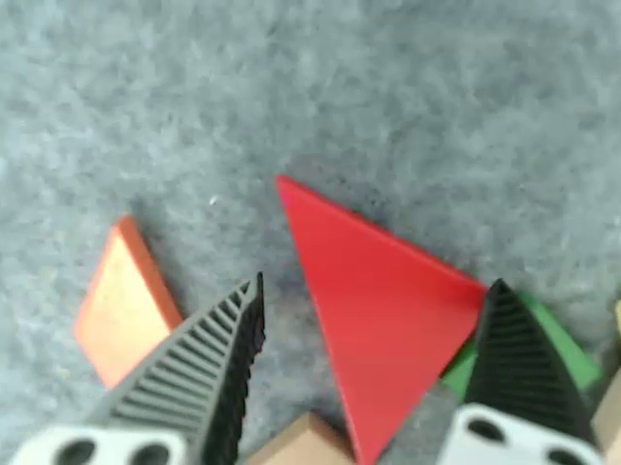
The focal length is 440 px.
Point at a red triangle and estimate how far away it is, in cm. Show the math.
Pixel: (398, 312)
Endpoints: (320, 321), (469, 277)
Apparent size = sqrt((469 - 320)^2 + (321 - 277)^2) = 155 px
Real size ≈ 4.1 cm
Distance = focal length * real size / apparent size = 440 * 4.1 / 155 = 11.6 cm
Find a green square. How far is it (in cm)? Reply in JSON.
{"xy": [585, 372], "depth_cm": 13.0}
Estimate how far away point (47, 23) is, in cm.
9.8
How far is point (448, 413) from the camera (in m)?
0.142
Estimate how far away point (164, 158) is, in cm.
10.9
